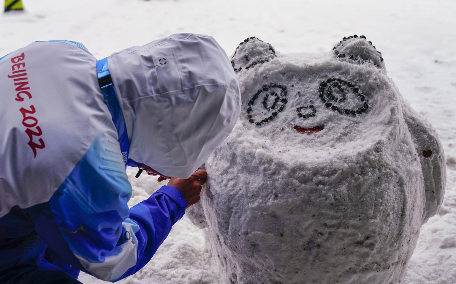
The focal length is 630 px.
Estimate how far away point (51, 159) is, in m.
1.18
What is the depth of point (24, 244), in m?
1.40
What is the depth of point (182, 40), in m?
1.28
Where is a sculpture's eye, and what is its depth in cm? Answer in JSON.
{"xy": [343, 96], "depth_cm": 154.3}
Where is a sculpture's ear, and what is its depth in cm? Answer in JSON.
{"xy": [359, 51], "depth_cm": 160.0}
